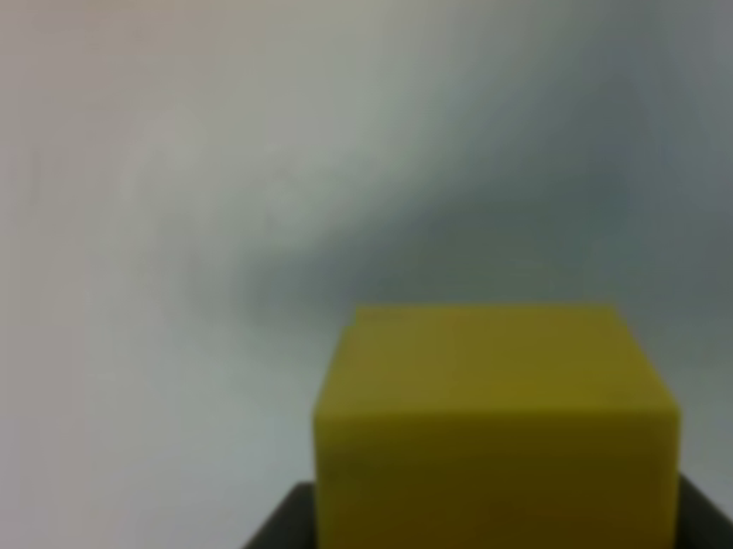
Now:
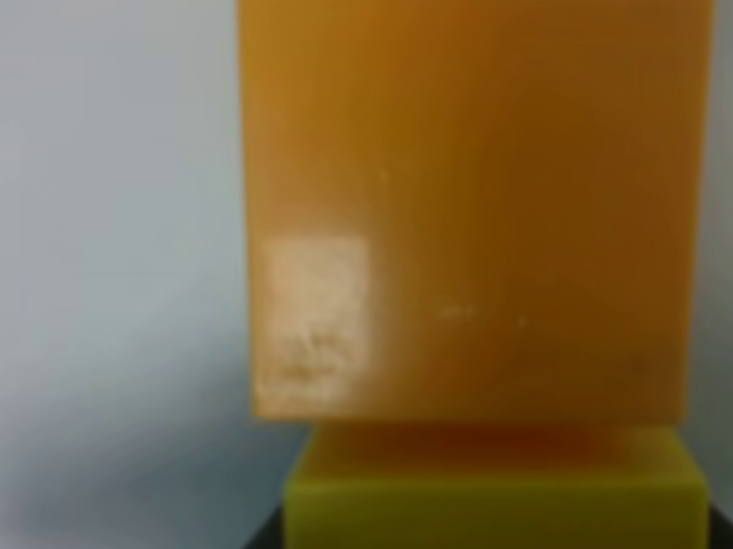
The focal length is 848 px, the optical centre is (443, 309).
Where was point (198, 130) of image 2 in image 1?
out of view
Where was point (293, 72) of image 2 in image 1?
out of view
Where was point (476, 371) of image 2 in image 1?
out of view
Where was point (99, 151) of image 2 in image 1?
out of view
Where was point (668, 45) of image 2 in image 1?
out of view
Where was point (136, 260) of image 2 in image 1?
out of view
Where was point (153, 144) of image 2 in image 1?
out of view
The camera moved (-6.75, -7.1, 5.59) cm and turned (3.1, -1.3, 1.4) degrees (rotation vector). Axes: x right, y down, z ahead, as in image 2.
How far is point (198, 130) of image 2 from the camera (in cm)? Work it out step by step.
In image 1: out of view, so can't triangulate
Depth ≈ 11.4 cm
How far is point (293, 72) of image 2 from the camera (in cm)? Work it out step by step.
In image 1: out of view, so can't triangulate
Depth ≈ 8.2 cm
